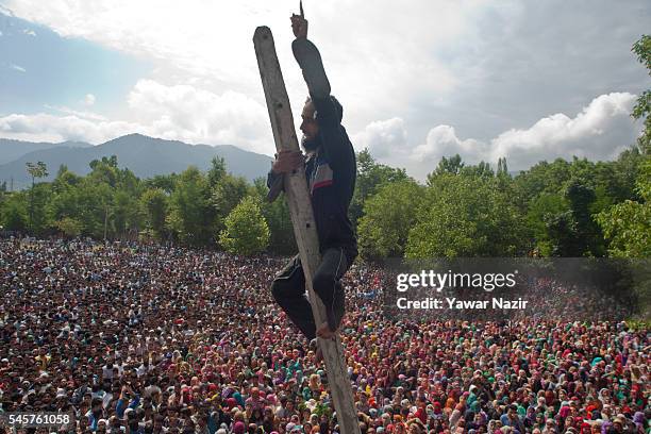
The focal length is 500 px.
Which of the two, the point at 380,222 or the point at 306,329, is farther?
the point at 380,222

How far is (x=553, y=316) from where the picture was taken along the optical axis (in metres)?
22.3

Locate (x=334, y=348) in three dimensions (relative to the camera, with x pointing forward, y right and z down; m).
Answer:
(2.74, 0.05, 0.72)

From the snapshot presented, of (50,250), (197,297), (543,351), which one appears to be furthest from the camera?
(50,250)

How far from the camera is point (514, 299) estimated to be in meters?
22.5

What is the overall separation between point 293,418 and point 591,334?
13.0 m

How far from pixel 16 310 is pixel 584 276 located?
1068 inches

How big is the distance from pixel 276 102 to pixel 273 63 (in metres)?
0.21

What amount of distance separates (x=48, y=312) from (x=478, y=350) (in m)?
14.7

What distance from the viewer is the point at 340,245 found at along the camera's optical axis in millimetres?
2879

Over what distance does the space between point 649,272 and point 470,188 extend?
10.2 m

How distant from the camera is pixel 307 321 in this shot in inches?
124

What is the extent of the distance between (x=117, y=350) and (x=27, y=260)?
22452 mm

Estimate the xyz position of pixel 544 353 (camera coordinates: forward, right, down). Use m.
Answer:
(14.15, 6.23, 3.89)

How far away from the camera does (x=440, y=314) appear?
21547 millimetres

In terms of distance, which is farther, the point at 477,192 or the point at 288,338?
the point at 477,192

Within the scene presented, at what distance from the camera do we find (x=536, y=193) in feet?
202

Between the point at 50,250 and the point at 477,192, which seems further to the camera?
the point at 50,250

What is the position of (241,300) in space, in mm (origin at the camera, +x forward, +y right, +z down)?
(24750, -4160, 4160)

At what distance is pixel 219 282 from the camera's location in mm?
31094

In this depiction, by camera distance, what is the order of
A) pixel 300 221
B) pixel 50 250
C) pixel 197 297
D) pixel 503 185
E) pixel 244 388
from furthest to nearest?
pixel 503 185 > pixel 50 250 > pixel 197 297 > pixel 244 388 > pixel 300 221

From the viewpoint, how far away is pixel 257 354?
43.7 feet

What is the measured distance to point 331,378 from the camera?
271cm
